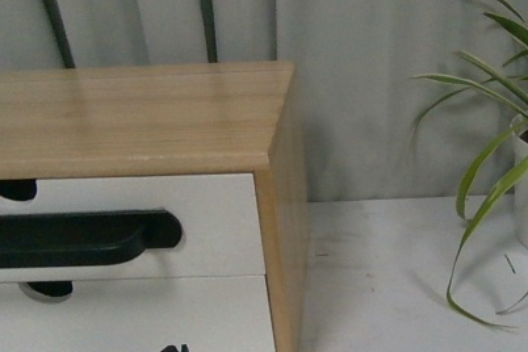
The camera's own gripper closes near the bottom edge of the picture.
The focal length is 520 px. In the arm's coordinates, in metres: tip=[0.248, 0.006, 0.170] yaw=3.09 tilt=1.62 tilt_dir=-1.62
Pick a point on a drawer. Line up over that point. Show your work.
Drawer: at (216, 226)
Going straight down, the gripper lands: below the picture
Error right in the picture ≈ -0.091 m
Error up in the picture ≈ 0.231 m
Picture right, in the arm's axes = (cos(yaw), sin(yaw)) = (cos(3.09), sin(3.09)) = (-0.999, 0.052)
Picture up, in the arm's axes = (-sin(yaw), cos(yaw)) = (-0.052, -0.999)
Move = error right × picture right + error up × picture up = -0.091 × (-0.999, 0.052) + 0.231 × (-0.052, -0.999) = (0.079, -0.236) m
Target = tip + move = (0.248, 0.006) + (0.079, -0.236) = (0.327, -0.230) m
Distance to move = √(0.079² + (-0.236)²) = 0.249 m
Already lined up (within 0.02 m)? 0.249 ≥ 0.02, so no
